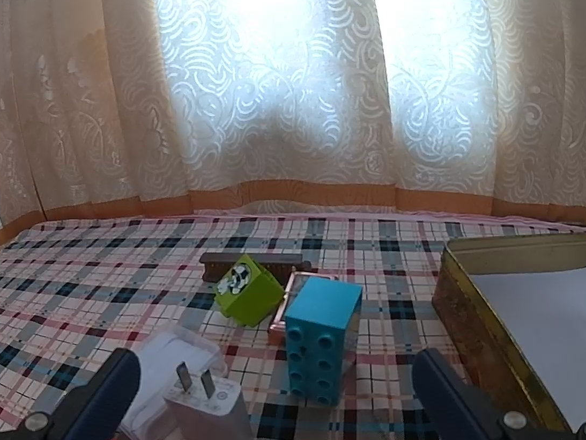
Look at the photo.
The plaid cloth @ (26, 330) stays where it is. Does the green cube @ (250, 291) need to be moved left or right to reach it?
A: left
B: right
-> A
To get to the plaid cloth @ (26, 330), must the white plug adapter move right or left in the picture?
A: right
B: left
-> B
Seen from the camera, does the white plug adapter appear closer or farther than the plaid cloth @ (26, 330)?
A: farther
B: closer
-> B
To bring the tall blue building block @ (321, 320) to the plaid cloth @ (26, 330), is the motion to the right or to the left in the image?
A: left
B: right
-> A
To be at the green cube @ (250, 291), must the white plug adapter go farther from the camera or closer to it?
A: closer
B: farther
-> B
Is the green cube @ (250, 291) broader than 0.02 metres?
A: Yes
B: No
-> A
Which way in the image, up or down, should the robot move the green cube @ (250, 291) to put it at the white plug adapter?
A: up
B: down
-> B
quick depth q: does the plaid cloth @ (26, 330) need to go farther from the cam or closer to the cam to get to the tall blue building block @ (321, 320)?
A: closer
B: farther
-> A
